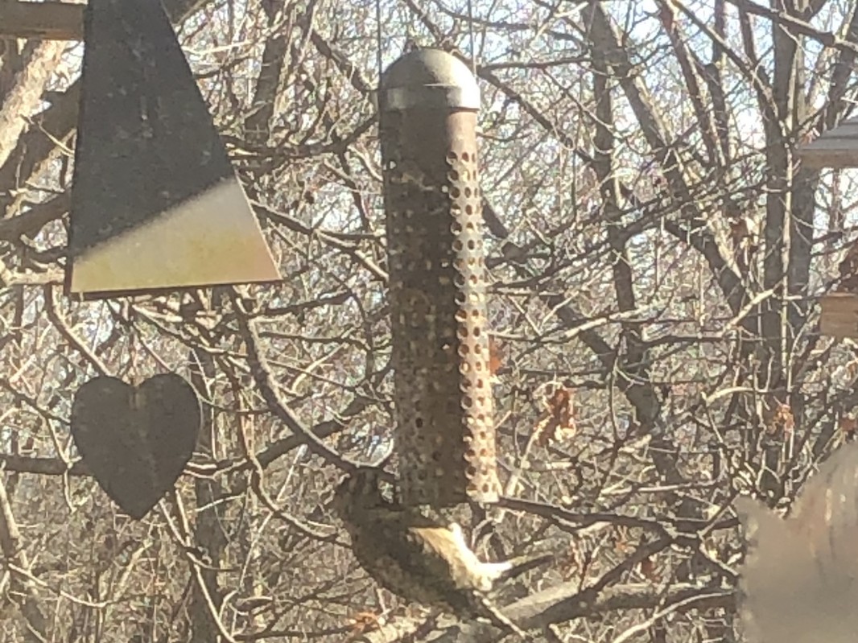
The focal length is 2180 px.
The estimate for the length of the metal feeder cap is 0.07 meters.
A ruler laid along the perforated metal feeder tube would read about 0.33 meters.
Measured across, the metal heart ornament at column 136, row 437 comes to 0.10 meters.
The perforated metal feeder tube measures 0.07 meters across.
